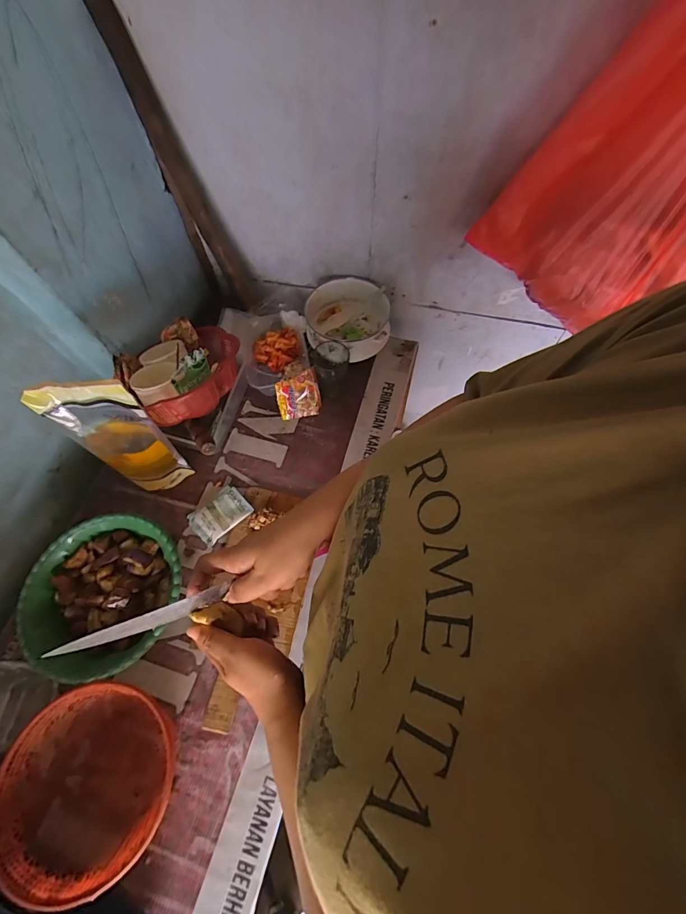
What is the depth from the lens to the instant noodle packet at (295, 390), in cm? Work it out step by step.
Edge pixels: (304, 369), (315, 415)
True size across the view ≈ 8.9 cm
Apparent size = √((315 - 304)² + (415 - 369)²) = 47 px
Focal length ≈ 380 px
Depth = focal length × true size / apparent size = 380 × 8.9 / 47 = 72.0 cm
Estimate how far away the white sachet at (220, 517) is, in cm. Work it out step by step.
Edge pixels: (195, 535), (242, 495)
True size across the view ≈ 10.4 cm
Apparent size = √((242 - 195)² + (535 - 495)²) = 62 px
Depth = focal length × true size / apparent size = 380 × 10.4 / 62 = 63.7 cm
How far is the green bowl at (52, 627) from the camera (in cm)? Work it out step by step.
Edge pixels: (100, 516), (100, 680)
True size across the view ≈ 24.2 cm
Apparent size = 680 - 516 = 164 px
Depth = focal length × true size / apparent size = 380 × 24.2 / 164 = 56.1 cm
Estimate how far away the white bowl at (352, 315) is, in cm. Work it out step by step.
Edge pixels: (350, 276), (350, 363)
True size across the view ≈ 17.7 cm
Apparent size = 363 - 276 = 87 px
Depth = focal length × true size / apparent size = 380 × 17.7 / 87 = 77.3 cm
